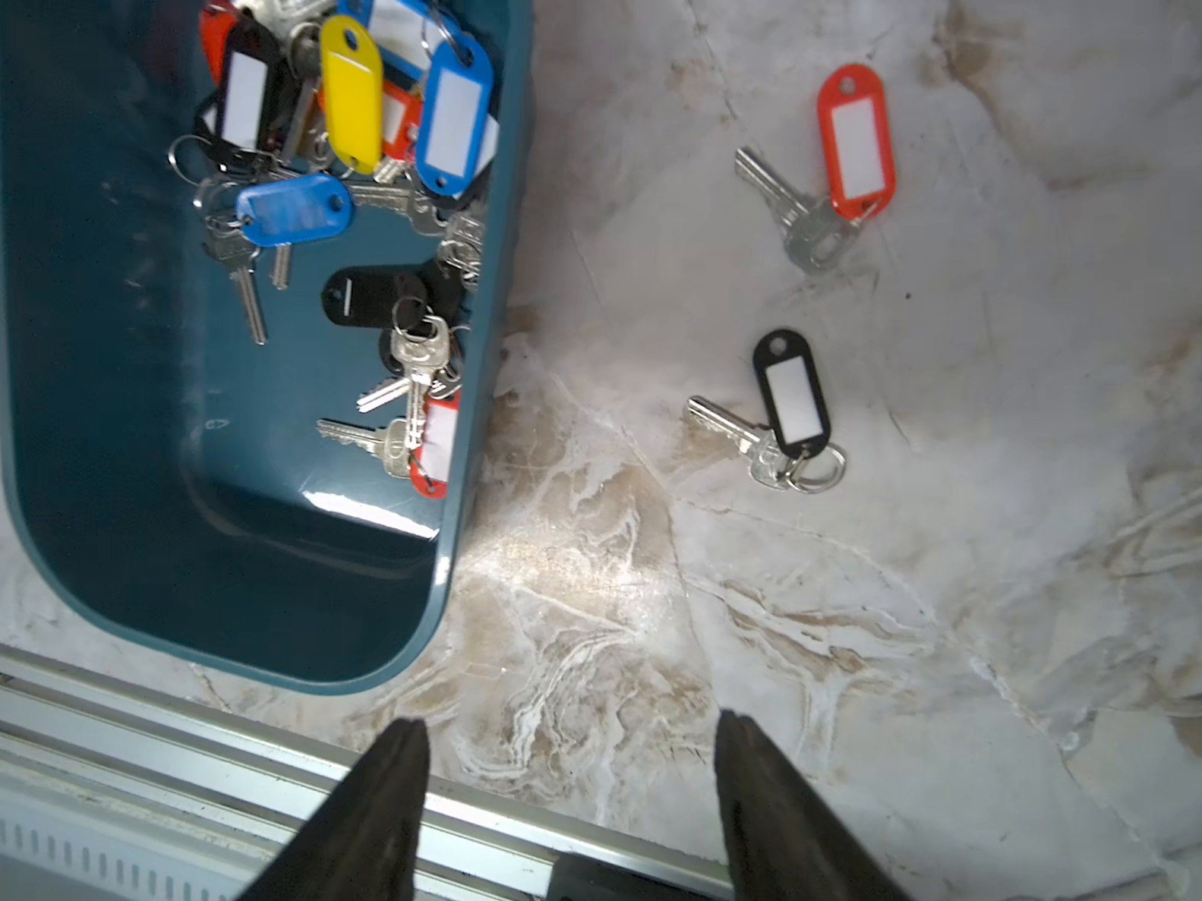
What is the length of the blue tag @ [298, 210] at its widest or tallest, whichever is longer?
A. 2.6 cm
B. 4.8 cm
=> B. 4.8 cm
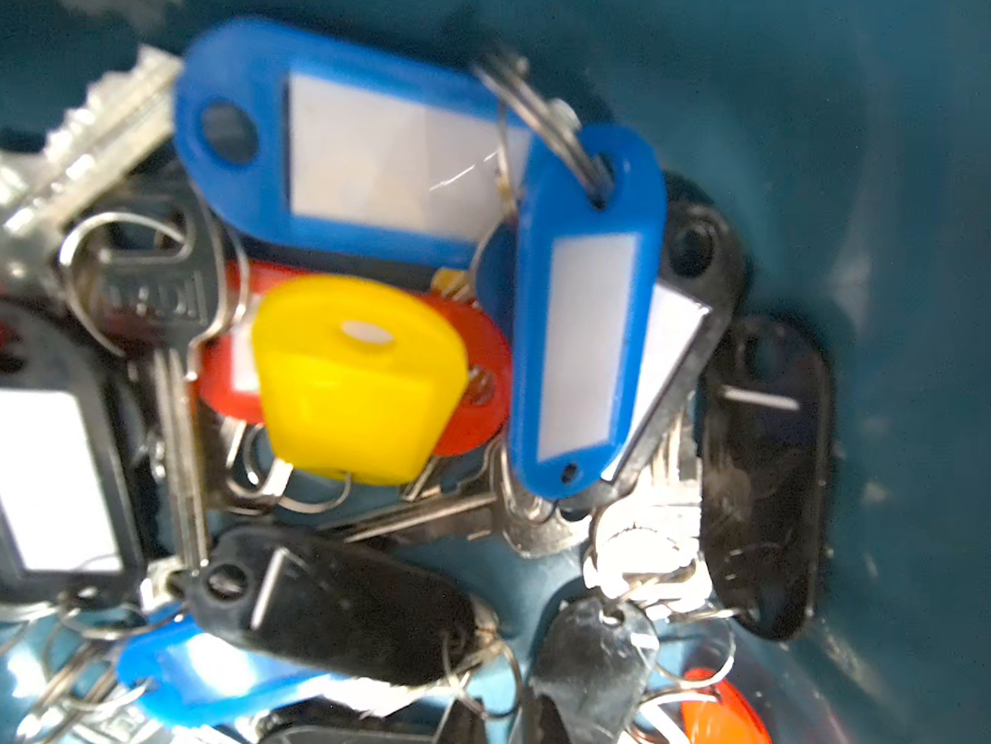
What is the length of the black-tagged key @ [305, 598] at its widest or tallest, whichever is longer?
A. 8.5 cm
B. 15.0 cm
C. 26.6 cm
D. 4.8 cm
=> D. 4.8 cm
